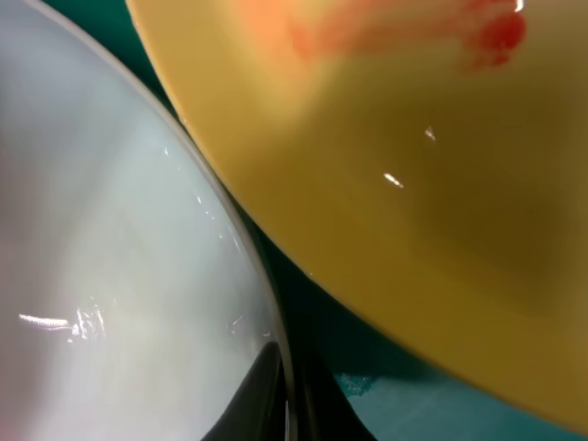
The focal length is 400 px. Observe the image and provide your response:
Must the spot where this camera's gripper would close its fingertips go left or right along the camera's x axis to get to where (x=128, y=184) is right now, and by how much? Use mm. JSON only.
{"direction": "left", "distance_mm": 41}

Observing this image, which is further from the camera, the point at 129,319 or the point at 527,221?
the point at 129,319

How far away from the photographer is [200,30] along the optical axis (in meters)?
0.08

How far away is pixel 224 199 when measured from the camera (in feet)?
0.30

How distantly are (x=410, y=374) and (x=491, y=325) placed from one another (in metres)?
0.02

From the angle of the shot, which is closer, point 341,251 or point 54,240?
point 341,251

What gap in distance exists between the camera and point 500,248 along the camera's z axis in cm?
8.1

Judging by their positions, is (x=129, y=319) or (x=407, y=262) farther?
(x=129, y=319)

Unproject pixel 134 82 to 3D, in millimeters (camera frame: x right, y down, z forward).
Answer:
(-37, -32, 91)

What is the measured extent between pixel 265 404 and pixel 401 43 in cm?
6.9

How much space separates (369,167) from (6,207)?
10.1 centimetres

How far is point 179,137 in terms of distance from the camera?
92 millimetres

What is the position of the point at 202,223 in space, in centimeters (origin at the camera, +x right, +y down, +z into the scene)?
(-2.2, 0.1, 9.6)

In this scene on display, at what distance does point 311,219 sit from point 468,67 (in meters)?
0.04

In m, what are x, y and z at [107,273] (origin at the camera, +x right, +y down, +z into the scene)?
(-0.052, 0.015, 0.109)

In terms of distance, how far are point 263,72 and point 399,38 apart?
2.8 centimetres

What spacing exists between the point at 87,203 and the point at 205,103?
0.154ft

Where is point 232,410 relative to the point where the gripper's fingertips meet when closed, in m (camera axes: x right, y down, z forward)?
(-0.008, -0.005, -0.033)

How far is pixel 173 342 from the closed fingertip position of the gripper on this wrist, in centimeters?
3.4

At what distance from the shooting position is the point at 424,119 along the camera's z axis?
0.08 metres

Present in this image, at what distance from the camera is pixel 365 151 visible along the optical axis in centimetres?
8.3

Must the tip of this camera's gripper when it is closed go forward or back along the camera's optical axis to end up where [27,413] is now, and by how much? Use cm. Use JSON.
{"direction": "forward", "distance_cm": 3.4}

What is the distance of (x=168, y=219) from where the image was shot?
9.9 centimetres

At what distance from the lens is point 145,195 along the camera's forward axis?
0.325ft

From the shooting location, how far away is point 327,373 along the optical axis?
0.08 meters
